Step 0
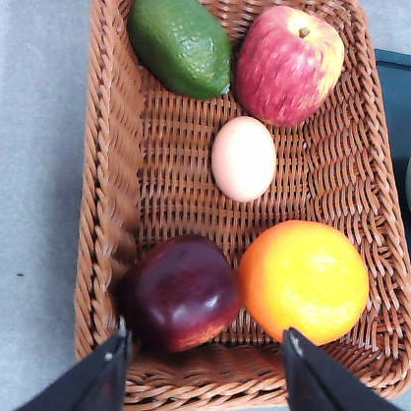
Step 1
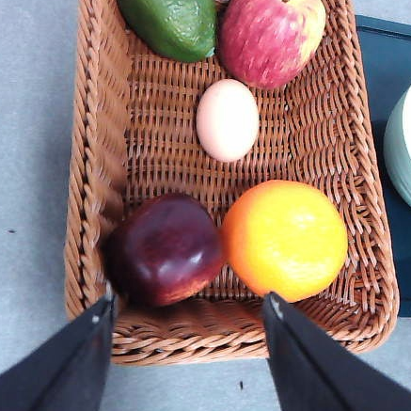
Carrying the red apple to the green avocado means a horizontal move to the left in the frame.
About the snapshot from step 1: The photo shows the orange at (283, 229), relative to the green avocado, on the right.
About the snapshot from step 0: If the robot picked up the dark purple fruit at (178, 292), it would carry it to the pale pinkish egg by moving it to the right in the frame.
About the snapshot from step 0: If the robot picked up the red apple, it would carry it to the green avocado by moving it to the left in the frame.
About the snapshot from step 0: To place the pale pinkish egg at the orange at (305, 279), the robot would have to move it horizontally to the right in the image.
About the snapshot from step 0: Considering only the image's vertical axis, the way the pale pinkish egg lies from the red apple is down.
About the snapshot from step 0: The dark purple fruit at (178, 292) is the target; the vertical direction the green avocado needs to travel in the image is down.
